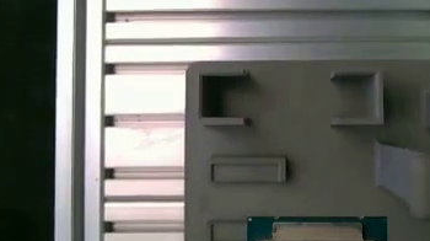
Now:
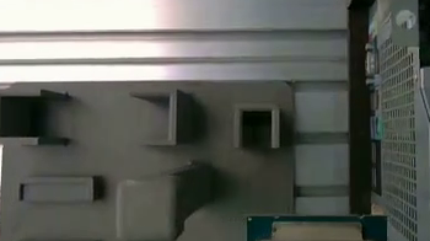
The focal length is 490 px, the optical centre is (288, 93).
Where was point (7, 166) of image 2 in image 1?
[191, 146]
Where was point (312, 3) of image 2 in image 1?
out of view
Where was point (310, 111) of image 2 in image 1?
out of view
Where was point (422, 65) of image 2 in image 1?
out of view
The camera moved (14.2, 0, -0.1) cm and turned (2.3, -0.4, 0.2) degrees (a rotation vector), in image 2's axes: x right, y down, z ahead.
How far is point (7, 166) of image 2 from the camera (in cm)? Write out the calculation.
In image 1: (191, 146)
Lens distortion: small
With the camera's turn undone = (191, 146) rotated by (-2.3, 0.4, -0.2) degrees = (194, 166)
Disparity in x = 194 - 7 = 187 px
Pixels from centre = 194 - 288 = -94 px
Depth = (focal length * move right - pixels from centre * move ahead) / disparity = (490 * 14.2 - (-94) * (-0.1)) / 187 = (6958 - 9.4) / 187 = 6948.6 / 187 = 37.2 cm
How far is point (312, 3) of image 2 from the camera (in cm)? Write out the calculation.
In image 1: out of view, so can't triangulate
Depth by eye ≈ 38.2 cm
